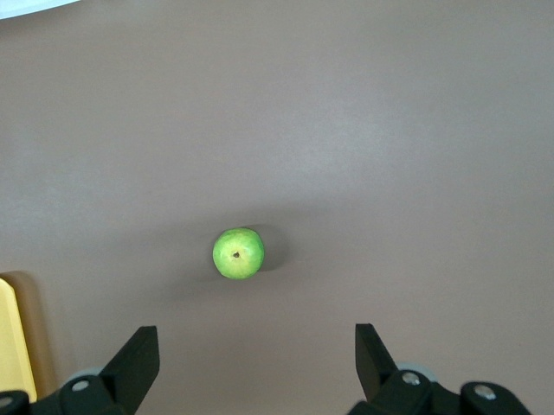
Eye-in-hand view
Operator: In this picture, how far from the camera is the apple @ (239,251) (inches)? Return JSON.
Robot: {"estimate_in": 19.2}
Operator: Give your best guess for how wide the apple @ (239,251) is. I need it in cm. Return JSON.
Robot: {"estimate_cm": 7.6}
